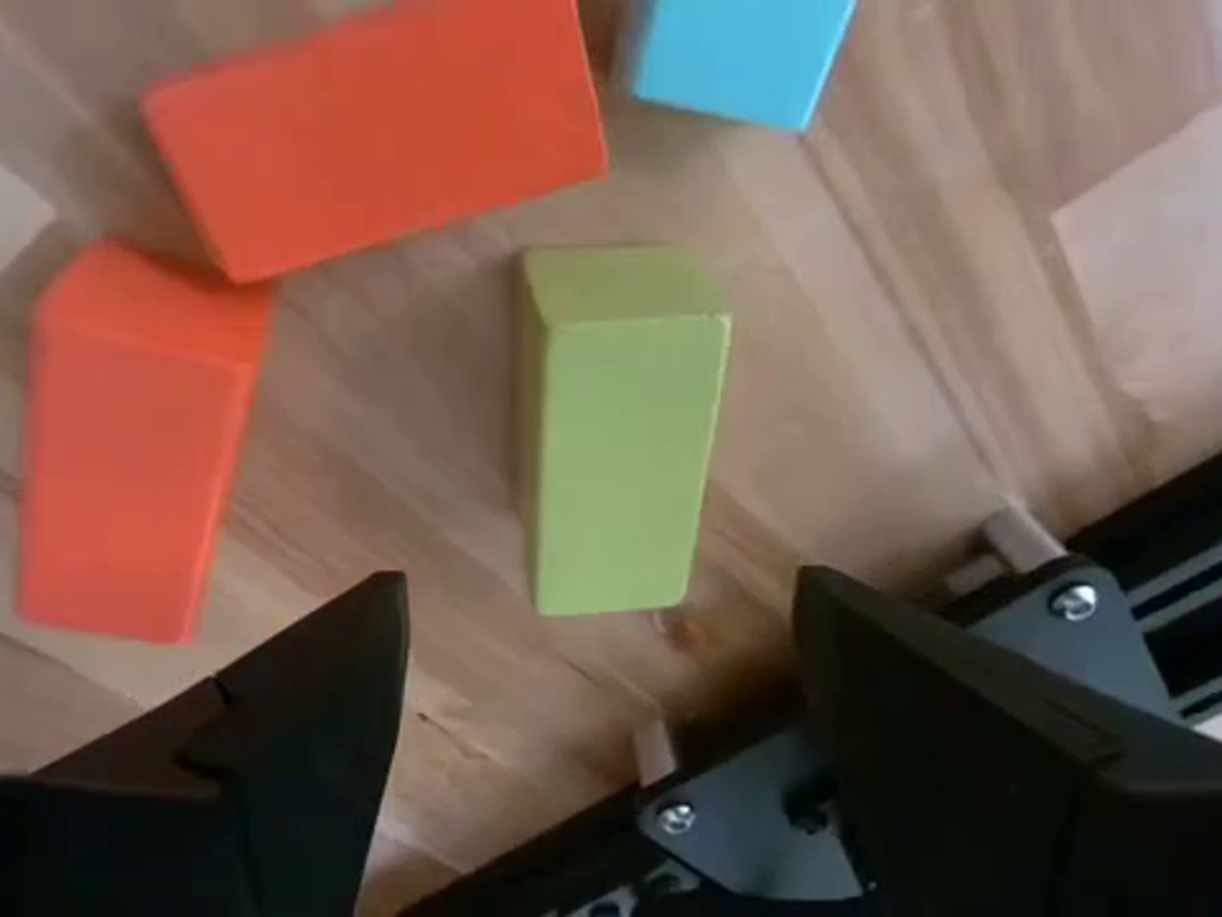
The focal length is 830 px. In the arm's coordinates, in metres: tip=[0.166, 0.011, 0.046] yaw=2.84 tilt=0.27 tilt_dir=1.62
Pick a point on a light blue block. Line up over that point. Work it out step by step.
Light blue block: pixel (729, 59)
Going straight down, the gripper lands at: (581, 465)
Gap right in the picture ≈ 0.022 m
Gap up in the picture ≈ 0.058 m
Picture right, in the arm's axes = (cos(yaw), sin(yaw)) = (cos(2.84), sin(2.84)) = (-0.955, 0.297)
Picture up, in the arm's axes = (-sin(yaw), cos(yaw)) = (-0.297, -0.955)
Move = gap right × picture right + gap up × picture up = 0.022 × (-0.955, 0.297) + 0.058 × (-0.297, -0.955) = (-0.038, -0.049) m
Goal = tip + move = (0.166, 0.011) + (-0.038, -0.049) = (0.128, -0.038) m
Length of the move = √((-0.038)² + (-0.049)²) = 0.062 m
Lined up before the move (within 0.02 m)? 0.062 ≥ 0.02, so no
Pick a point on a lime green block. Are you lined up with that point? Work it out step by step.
Lime green block: pixel (627, 317)
Going straight down, the gripper lands at: (581, 465)
Gap right in the picture ≈ 0.006 m
Gap up in the picture ≈ 0.025 m
Picture right, in the arm's axes = (cos(yaw), sin(yaw)) = (cos(2.84), sin(2.84)) = (-0.955, 0.297)
Picture up, in the arm's axes = (-sin(yaw), cos(yaw)) = (-0.297, -0.955)
Move = gap right × picture right + gap up × picture up = 0.006 × (-0.955, 0.297) + 0.025 × (-0.297, -0.955) = (-0.013, -0.022) m
Goal = tip + move = (0.166, 0.011) + (-0.013, -0.022) = (0.153, -0.011) m
Length of the move = √((-0.013)² + (-0.022)²) = 0.026 m
Lined up (within 0.02 m)? 0.026 ≥ 0.02, so no
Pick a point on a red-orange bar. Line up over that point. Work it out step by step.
Red-orange bar: pixel (411, 118)
Going straight down, the gripper lands at: (581, 465)
Gap right in the picture ≈ -0.024 m
Gap up in the picture ≈ 0.051 m
Picture right, in the arm's axes = (cos(yaw), sin(yaw)) = (cos(2.84), sin(2.84)) = (-0.955, 0.297)
Picture up, in the arm's axes = (-sin(yaw), cos(yaw)) = (-0.297, -0.955)
Move = gap right × picture right + gap up × picture up = -0.024 × (-0.955, 0.297) + 0.051 × (-0.297, -0.955) = (0.008, -0.056) m
Goal = tip + move = (0.166, 0.011) + (0.008, -0.056) = (0.174, -0.045) m
Length of the move = √(0.008² + (-0.056)²) = 0.057 m
Lined up before the move (within 0.02 m)? 0.057 ≥ 0.02, so no
